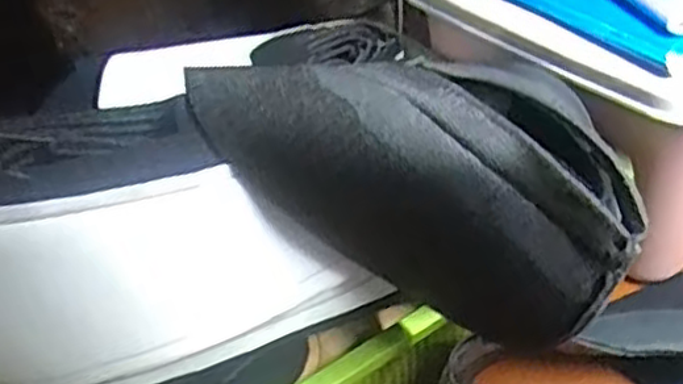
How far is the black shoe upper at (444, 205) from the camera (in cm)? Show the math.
Edge pixels: (189, 68), (581, 330)
True span: about 20.5 cm
Span in pixels = sqrt((581 - 189)^2 + (330 - 68)^2) = 471 px
Focal length: about 810 px
Distance from the camera = focal length * true span / span in pixels = 810 * 20.5 / 471 = 35.3 cm
